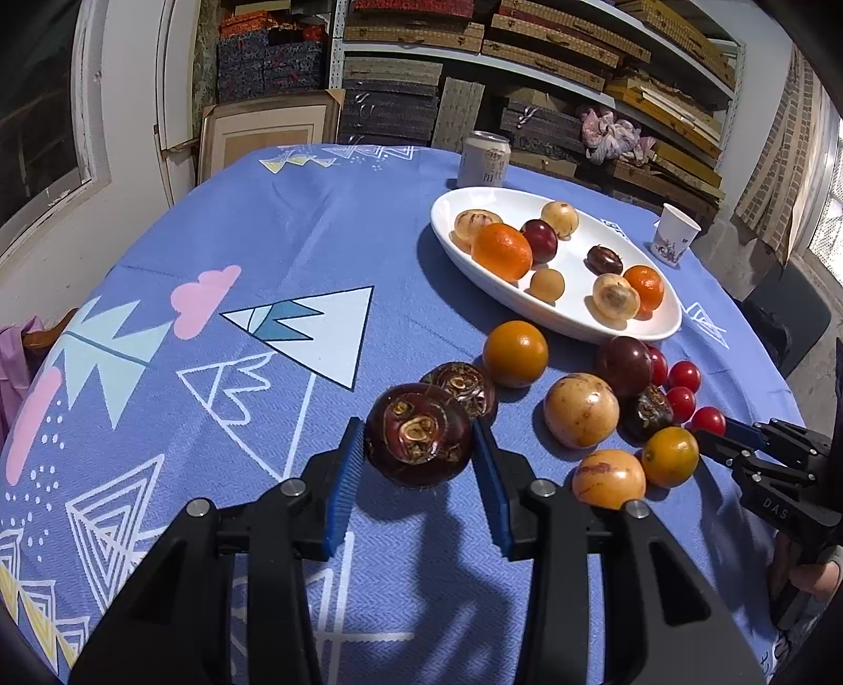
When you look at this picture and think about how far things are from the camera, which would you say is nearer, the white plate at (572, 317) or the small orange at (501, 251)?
the white plate
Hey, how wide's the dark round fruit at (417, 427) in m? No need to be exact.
0.04 metres
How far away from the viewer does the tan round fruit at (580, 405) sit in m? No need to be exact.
0.15 metres
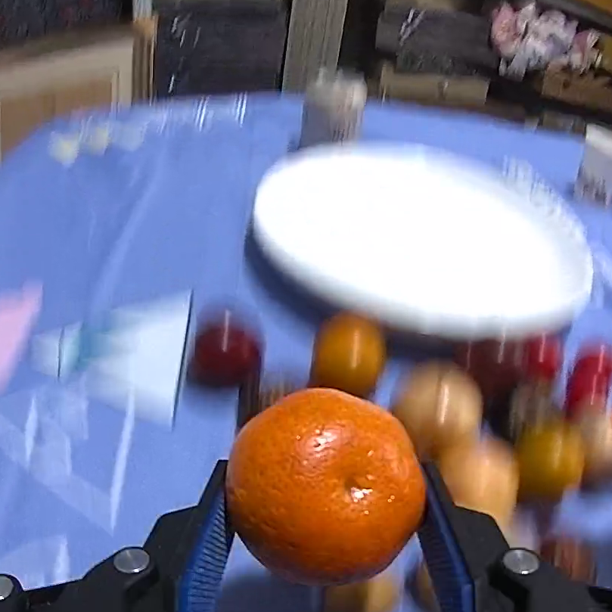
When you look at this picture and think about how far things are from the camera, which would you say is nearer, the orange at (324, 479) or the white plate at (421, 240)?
the orange
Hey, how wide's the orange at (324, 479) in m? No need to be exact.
0.04 metres
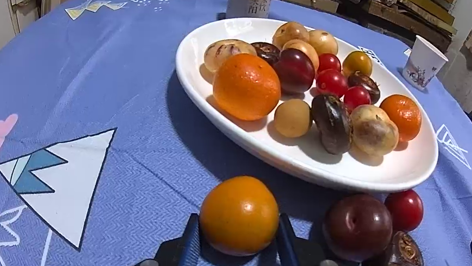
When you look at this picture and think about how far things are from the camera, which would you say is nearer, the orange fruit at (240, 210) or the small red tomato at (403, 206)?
the orange fruit
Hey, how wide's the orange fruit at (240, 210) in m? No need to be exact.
0.04 metres
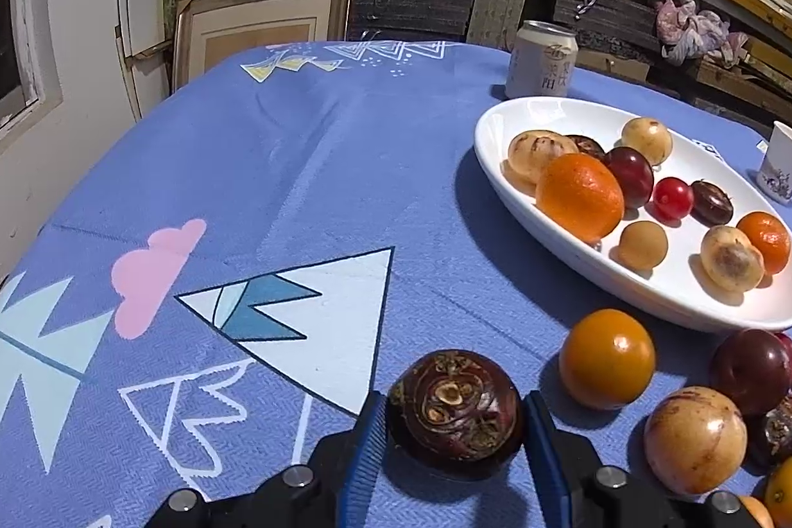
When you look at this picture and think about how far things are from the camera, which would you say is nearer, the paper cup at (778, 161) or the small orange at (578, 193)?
the small orange
